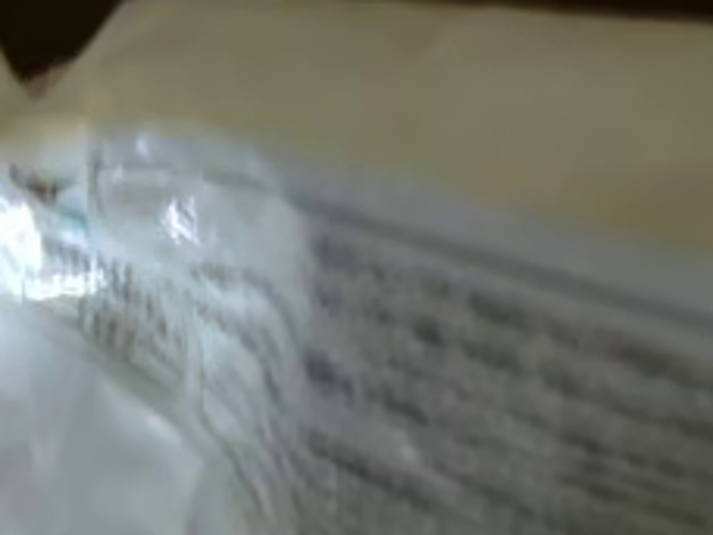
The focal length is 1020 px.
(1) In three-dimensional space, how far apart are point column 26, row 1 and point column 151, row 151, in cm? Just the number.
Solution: 8.4
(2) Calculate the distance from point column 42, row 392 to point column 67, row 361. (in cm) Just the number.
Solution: 0.9
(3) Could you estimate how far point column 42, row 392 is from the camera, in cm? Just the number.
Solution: 13.2
